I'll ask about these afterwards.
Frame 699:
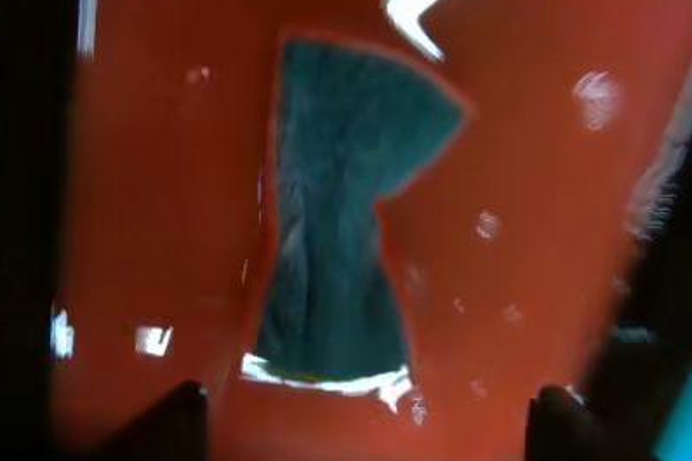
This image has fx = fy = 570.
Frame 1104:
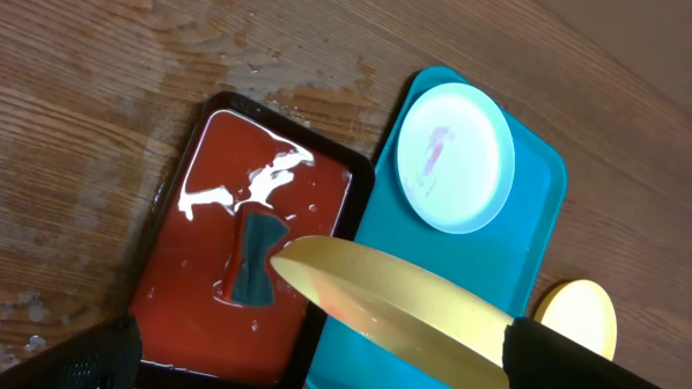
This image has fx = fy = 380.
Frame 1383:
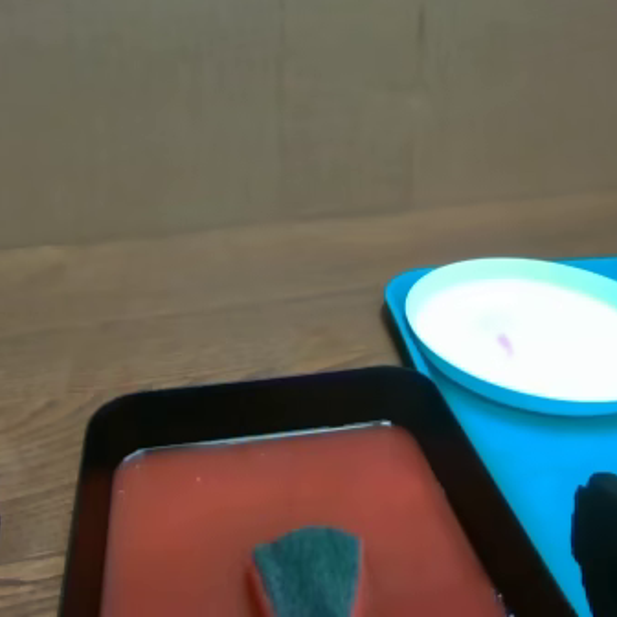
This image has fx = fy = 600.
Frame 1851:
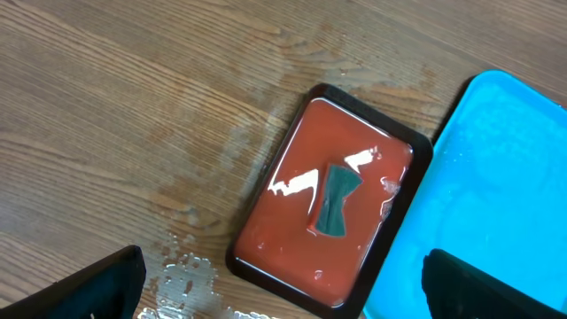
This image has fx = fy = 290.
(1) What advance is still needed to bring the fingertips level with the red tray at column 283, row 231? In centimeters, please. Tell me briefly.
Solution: About 24 centimeters.
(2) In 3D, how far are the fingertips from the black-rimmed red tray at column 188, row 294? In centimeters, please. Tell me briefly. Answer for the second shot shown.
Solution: approx 30 centimeters
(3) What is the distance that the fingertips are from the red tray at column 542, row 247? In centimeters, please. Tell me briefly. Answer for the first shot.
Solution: About 10 centimeters straight-line.
